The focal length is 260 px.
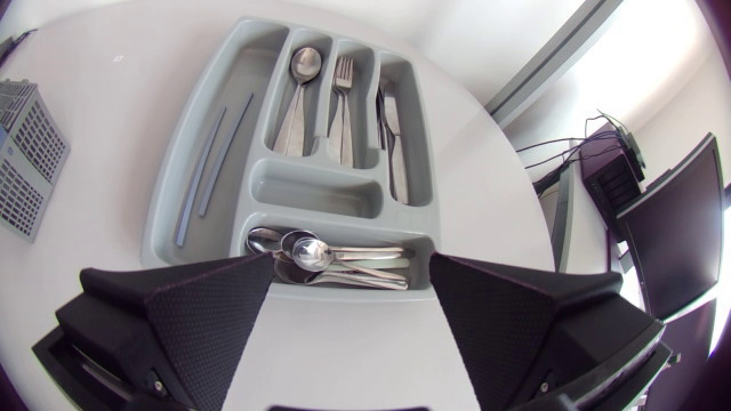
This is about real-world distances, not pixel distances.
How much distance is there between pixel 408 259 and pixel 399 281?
0.029 meters

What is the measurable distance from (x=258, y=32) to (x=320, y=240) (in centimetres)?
31.4

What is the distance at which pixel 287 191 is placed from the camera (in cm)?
25.5

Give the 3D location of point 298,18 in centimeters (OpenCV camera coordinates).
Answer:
(-11.6, -35.8, 44.0)

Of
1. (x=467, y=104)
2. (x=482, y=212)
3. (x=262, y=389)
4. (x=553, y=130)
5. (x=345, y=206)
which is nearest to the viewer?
(x=262, y=389)

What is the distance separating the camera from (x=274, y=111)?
0.276m

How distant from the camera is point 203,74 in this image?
0.233m

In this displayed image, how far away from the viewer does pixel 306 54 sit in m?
0.340

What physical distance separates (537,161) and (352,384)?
1153mm

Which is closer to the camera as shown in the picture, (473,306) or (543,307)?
(543,307)

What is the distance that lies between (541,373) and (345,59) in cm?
41.5

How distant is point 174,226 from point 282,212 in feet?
0.371

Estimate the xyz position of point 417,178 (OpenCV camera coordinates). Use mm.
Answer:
(74, -16, 304)

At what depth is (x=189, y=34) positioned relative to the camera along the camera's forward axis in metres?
0.323

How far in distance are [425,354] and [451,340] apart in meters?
0.040

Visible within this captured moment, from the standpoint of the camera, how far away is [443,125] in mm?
424

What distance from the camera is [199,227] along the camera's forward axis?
21.7 cm

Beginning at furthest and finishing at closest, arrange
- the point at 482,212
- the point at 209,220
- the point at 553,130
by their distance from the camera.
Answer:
1. the point at 553,130
2. the point at 482,212
3. the point at 209,220

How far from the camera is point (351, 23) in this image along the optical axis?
1.625 ft

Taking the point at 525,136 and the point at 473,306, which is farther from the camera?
the point at 525,136

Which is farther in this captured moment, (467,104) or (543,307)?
(467,104)

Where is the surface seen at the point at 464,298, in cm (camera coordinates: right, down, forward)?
(3.6, 3.5, 7.6)

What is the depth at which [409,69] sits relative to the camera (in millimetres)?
370
